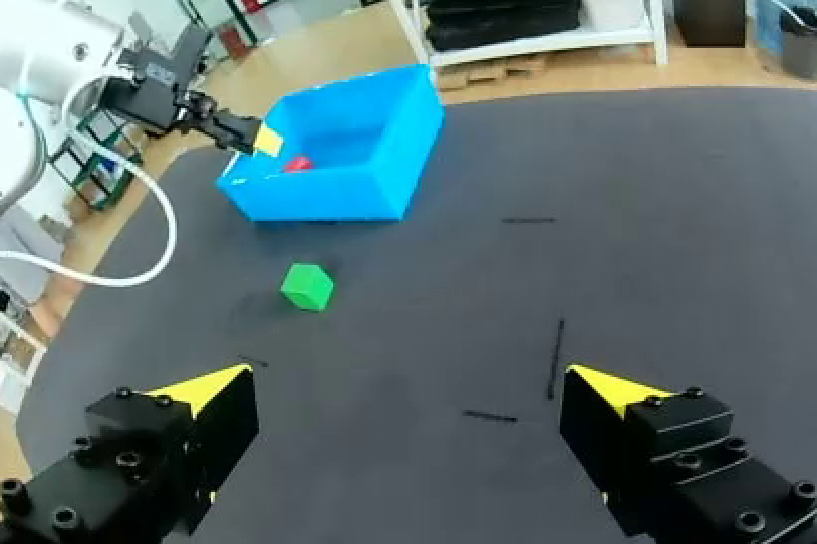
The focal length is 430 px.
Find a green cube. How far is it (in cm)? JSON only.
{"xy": [310, 290], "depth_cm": 35.3}
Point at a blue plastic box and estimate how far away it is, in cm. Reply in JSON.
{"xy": [368, 129], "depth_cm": 52.7}
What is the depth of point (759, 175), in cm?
27.6
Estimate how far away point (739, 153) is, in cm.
29.7
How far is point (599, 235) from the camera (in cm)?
31.0
